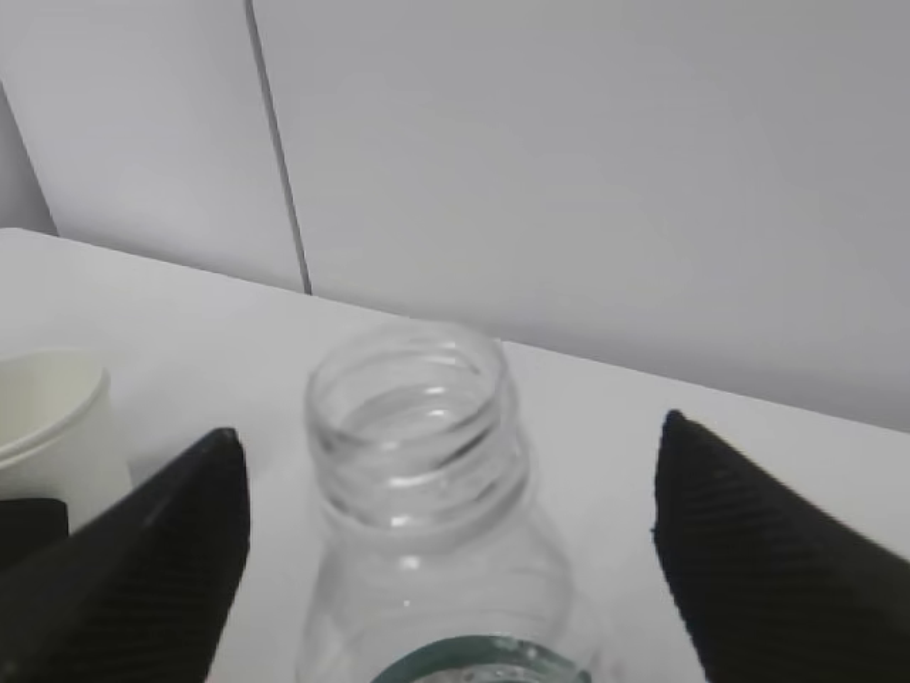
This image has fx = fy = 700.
Q1. From the camera's view, can you rule out the cream-white cup being to the right of the bottle at <447, 584>? Return JSON.
A1. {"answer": "yes"}

Q2. If you pull the cream-white cup toward the centre of the photo, on which side of it are you, left or right? Return JSON.
A2. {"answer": "right"}

